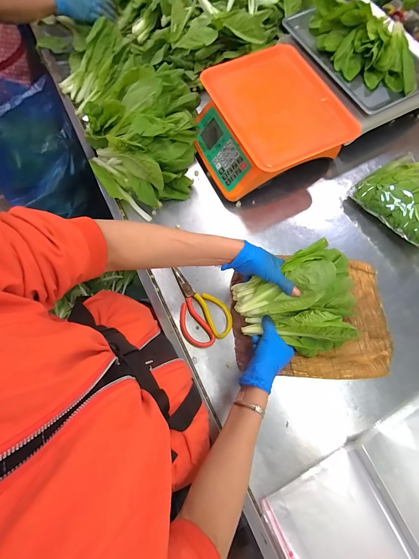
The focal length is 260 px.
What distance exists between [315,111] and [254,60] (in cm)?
18.6

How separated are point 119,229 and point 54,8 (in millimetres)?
825

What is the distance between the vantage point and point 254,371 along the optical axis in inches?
15.52

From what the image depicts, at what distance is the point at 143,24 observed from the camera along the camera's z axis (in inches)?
28.63

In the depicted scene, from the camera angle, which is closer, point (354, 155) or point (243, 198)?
point (243, 198)

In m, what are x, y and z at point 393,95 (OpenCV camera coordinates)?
(0.404, -0.404, 0.568)

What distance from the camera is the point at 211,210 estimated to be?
607mm

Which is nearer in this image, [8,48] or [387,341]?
[387,341]

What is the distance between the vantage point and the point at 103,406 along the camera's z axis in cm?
21.9

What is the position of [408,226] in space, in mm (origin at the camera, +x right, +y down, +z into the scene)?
(402, -107, 521)

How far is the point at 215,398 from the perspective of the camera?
0.469 metres

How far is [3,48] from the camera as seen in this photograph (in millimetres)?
843

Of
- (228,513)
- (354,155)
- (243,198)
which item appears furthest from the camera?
(354,155)

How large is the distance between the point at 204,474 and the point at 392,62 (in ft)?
2.768

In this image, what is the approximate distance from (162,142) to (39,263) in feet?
1.320

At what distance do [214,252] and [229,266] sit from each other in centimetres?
4.3

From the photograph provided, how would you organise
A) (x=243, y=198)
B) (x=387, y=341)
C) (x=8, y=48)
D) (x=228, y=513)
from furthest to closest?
(x=8, y=48) → (x=243, y=198) → (x=387, y=341) → (x=228, y=513)

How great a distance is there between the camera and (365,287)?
1.734 ft

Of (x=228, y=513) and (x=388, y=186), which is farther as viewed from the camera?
(x=388, y=186)

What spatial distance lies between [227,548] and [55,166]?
1.112 m

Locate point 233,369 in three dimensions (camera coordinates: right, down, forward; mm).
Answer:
(45, 170, 487)

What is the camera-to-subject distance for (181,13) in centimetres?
64.7

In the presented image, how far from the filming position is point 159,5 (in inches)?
27.17
